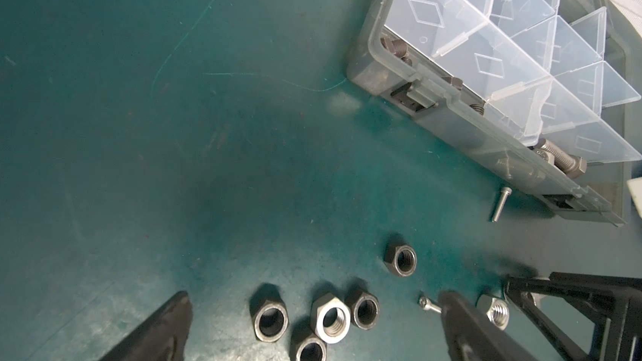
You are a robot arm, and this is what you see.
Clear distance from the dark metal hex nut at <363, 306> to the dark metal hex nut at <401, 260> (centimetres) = 2.3
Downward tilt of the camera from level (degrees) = 67
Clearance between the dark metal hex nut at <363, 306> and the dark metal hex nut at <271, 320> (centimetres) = 4.4
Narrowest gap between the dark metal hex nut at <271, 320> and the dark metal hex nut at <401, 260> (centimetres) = 8.0
